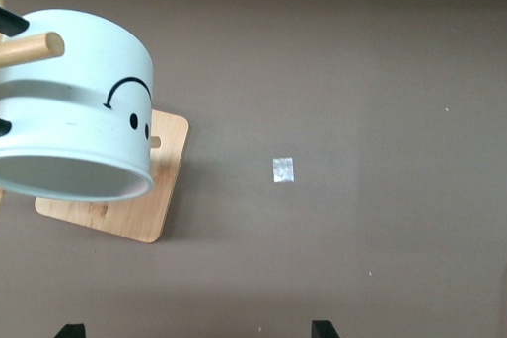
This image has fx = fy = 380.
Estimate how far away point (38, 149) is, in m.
0.17
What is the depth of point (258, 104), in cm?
48.0
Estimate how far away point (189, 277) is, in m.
0.46
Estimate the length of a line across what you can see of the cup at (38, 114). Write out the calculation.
Actual span ≈ 11.3 cm
Opposite edges: (30, 194), (49, 10)
Apparent span = √((49 − 30)² + (194 − 10)²) = 185 px
